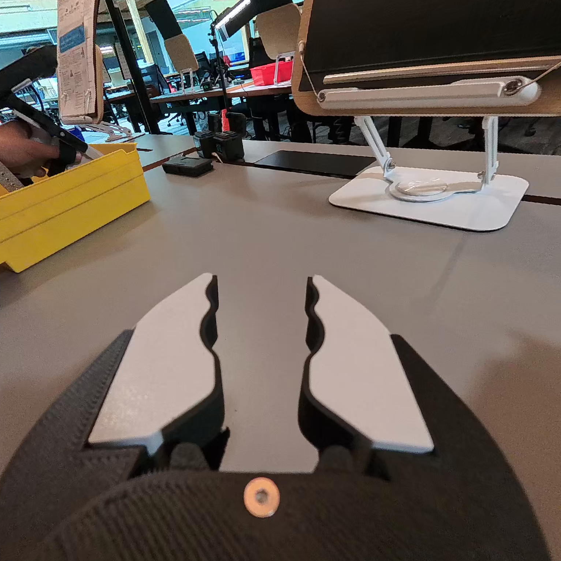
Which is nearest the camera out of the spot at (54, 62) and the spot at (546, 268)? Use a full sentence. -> In this photo, of the spot at (54, 62) and the spot at (546, 268), the one closer to the camera is the spot at (546, 268).
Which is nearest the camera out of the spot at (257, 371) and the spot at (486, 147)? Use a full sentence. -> In this photo, of the spot at (257, 371) and the spot at (486, 147), the one closer to the camera is the spot at (257, 371).
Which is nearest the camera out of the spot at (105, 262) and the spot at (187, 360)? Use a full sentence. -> In this photo, of the spot at (105, 262) and the spot at (187, 360), the one closer to the camera is the spot at (187, 360).
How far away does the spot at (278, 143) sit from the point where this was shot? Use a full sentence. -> Along the camera's viewing axis, the spot at (278, 143) is 79.0 cm out.
